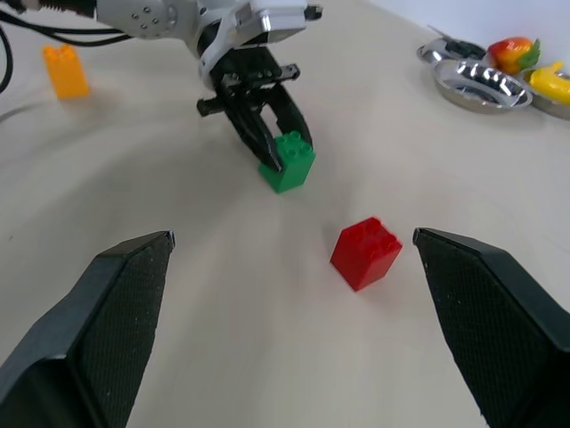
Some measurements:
does point (x=113, y=100) sit closer to the lens than point (x=250, y=254) does
Nope
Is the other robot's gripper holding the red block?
No, the other gripper is at a green block.
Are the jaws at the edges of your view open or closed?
They are open, with a wide gap between them.
am i right that the orange cube at (x=64, y=69) is further from camera than point (x=309, y=322)
Yep
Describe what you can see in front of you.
A pale tabletop holds several coloured toy blocks, and another robot arm with a black gripper reaches in from the top, gripping a green one. A red block sits on its own between your jaws, and an orange block stands at the upper left. At the upper right are shiny metal dishes with a yellow item and a red-and-yellow item that looks like a pepper.
